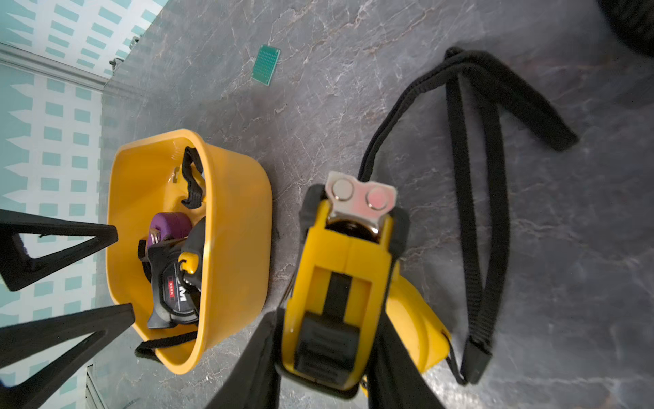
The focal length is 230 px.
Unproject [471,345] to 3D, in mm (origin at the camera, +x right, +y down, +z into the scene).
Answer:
(72, 66, 110)

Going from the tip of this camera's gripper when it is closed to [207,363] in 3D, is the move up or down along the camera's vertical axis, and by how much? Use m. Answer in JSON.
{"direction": "down", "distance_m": 0.123}

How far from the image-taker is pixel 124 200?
293 millimetres

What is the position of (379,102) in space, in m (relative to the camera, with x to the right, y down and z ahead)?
(0.037, -0.058, 0.148)

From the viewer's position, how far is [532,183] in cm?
10.3

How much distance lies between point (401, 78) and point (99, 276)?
0.803 m

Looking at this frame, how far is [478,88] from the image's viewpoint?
0.377 ft

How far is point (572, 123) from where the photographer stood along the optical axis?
9.6cm

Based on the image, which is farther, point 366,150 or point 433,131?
point 366,150

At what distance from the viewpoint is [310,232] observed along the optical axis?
0.073 m

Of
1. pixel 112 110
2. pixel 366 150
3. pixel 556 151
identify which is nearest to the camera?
pixel 556 151

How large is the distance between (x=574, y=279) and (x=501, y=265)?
0.078ft

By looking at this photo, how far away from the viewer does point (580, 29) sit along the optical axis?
0.095 m

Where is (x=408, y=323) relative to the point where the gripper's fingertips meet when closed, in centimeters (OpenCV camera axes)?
(4.1, 0.6, 1.5)

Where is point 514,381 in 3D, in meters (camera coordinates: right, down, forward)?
(0.088, 0.079, 0.105)

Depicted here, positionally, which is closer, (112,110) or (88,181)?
(112,110)

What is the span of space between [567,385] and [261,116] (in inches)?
9.74

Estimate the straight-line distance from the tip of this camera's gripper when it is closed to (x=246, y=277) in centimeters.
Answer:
9.5

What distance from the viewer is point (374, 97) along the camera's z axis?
0.491 ft

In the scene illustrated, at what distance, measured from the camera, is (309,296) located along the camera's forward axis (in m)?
0.071

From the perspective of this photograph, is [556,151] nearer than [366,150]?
Yes

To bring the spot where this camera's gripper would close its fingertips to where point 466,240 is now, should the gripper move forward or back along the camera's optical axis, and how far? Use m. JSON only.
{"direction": "forward", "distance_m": 0.021}

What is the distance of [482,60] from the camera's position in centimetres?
11.3

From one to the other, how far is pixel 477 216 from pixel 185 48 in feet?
1.300

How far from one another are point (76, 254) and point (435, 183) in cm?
31.3

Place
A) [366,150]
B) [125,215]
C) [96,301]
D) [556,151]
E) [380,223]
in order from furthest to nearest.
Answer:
1. [96,301]
2. [125,215]
3. [366,150]
4. [556,151]
5. [380,223]

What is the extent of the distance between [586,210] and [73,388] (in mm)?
1020
